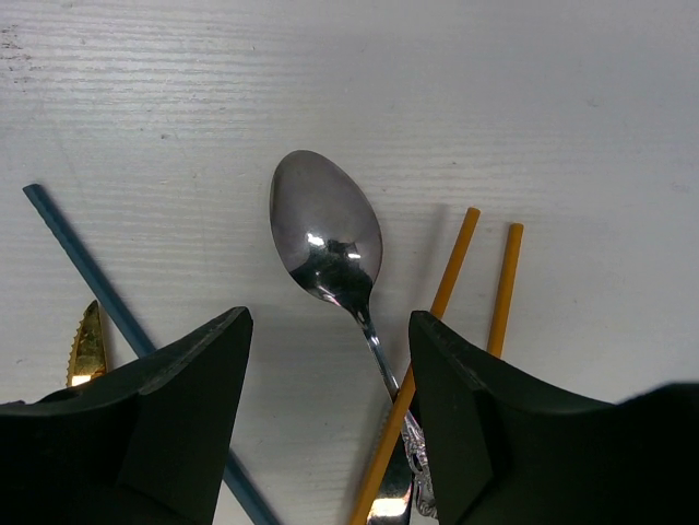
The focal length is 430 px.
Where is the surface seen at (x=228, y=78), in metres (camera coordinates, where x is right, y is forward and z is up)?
(-0.038, 0.138, 0.062)

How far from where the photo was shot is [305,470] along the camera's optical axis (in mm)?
171

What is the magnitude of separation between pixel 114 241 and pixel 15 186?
34 mm

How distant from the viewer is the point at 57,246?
14.2 cm

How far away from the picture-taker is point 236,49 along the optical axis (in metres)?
0.136

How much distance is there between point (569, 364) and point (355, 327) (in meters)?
0.093

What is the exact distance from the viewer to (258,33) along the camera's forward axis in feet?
0.445

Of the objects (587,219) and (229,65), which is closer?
(229,65)

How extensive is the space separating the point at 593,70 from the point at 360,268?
0.362ft

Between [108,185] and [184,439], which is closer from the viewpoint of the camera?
[184,439]

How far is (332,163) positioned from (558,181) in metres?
0.085

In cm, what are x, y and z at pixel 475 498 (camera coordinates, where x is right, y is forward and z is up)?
(2.3, 7.6, -4.1)

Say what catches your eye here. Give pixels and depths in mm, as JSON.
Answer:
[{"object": "gold knife", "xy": [85, 345], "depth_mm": 148}, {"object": "white worktop", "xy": [492, 88], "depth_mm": 149}, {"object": "silver spoon", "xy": [326, 230], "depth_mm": 142}, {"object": "teal stick", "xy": [82, 257], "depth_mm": 143}]

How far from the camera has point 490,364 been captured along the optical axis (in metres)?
0.093

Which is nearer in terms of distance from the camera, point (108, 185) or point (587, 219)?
point (108, 185)

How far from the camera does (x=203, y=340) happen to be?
0.110 m

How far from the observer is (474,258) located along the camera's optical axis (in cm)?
16.1

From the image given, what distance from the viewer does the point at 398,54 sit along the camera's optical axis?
0.467 ft
